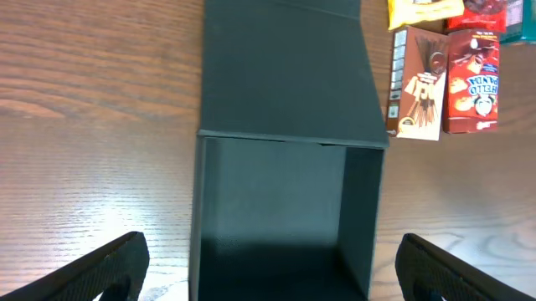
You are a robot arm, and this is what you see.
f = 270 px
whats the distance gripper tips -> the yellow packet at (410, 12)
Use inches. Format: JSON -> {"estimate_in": 15.4}
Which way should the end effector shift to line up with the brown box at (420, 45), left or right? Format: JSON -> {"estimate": "right"}
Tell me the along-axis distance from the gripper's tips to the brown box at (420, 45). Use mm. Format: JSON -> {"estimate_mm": 319}
